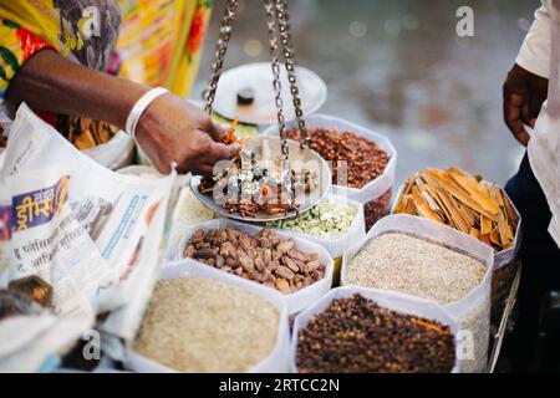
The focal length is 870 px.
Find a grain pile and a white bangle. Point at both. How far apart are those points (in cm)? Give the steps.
Grain pile: at (207, 326), depth ~ 98.3 cm
White bangle: at (142, 108), depth ~ 106.8 cm
Offset in the image plane ~ 26.8 cm
Depth offset = 106.8 - 98.3 = 8.5 cm
Straight-line distance = sqrt(offset in the image plane**2 + depth offset**2) = sqrt(26.8**2 + 8.5**2) = 28.1 cm
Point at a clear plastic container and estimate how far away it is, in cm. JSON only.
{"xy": [461, 307], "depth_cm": 105.3}
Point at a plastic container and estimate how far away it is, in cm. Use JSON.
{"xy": [383, 302], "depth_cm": 105.2}
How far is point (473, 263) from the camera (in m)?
1.152
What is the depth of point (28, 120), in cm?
106.4
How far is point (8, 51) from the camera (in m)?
1.078
